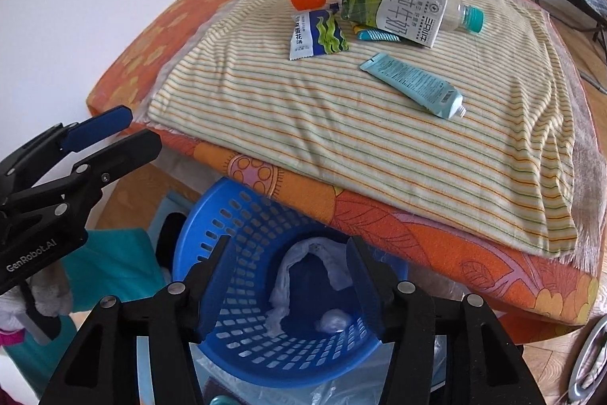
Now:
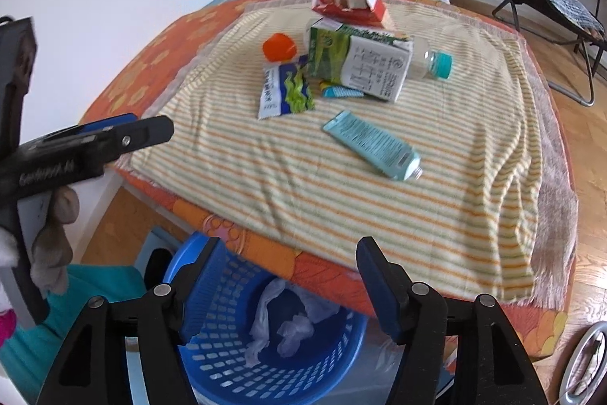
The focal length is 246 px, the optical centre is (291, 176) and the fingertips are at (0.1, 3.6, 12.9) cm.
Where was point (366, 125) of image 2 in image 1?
[405, 65]
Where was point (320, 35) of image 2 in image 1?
out of view
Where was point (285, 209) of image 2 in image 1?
[323, 144]
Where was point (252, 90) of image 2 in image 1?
[281, 36]
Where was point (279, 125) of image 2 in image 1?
[313, 65]
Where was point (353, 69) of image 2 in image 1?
[389, 12]
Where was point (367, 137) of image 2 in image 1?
[407, 75]
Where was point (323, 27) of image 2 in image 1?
out of view
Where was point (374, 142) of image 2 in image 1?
[415, 80]
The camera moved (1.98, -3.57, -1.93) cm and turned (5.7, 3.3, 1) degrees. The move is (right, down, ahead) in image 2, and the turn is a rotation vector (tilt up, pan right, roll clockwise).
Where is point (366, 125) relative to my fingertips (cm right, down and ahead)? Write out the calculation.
Same point in image 1: (405, 65)
Lens distortion: too large to triangulate
Depth by eye ~ 23.1 cm
Right of the camera ~ 7.4 cm
Down from the camera ~ -5.1 cm
From the fingertips = (right, down, depth) - fingertips = (7.4, -5.1, 23.1) - (0.1, 3.6, 12.9) = (7.3, -8.7, 10.2) cm
Would closing now pinch that exact spot? no
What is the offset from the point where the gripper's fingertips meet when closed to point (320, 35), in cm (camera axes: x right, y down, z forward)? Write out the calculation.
Same point in image 1: out of view, so can't triangulate
Depth by eye ~ 21.6 cm
Right of the camera ~ 2.9 cm
Down from the camera ~ -14.1 cm
From the fingertips = (right, down, depth) - fingertips = (2.9, -14.1, 21.6) - (0.1, 3.6, 12.9) = (2.8, -17.7, 8.7) cm
Would closing now pinch that exact spot? no
